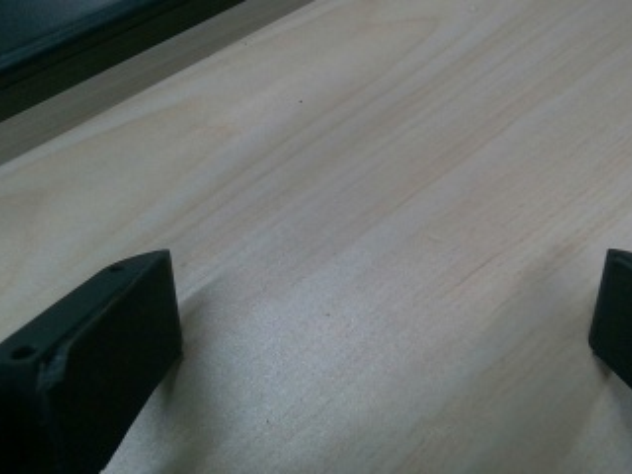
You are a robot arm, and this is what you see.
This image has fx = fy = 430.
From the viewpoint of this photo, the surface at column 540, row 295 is 12.1 cm away.
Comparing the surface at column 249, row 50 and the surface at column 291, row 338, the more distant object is the surface at column 249, row 50.
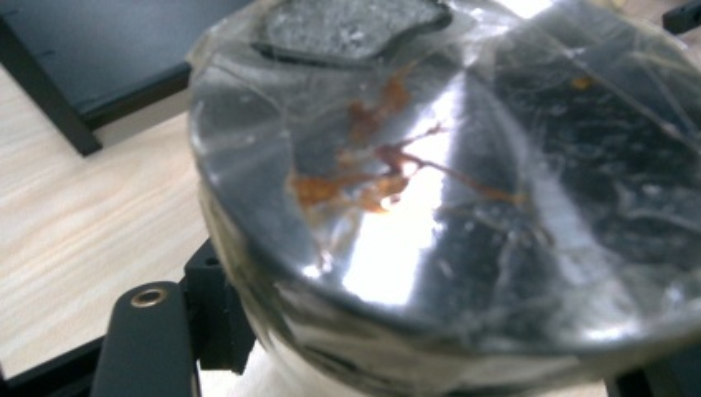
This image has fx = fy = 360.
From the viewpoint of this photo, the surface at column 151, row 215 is 17.7 cm away.
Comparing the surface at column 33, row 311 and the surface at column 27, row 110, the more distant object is the surface at column 27, row 110.
